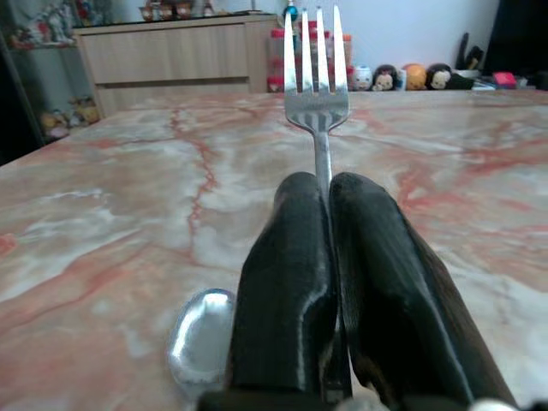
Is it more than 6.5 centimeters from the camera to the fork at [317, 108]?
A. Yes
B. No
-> A
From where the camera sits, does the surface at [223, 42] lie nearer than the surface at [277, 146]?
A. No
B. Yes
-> A
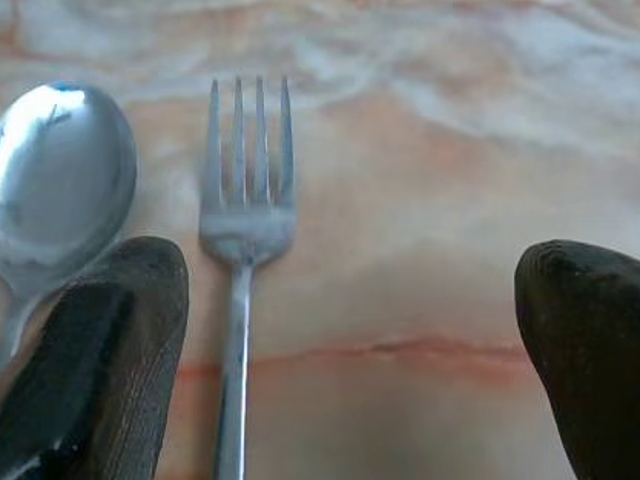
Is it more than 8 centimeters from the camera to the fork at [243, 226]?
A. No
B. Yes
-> B
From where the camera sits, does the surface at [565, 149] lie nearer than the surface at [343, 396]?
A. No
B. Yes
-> A
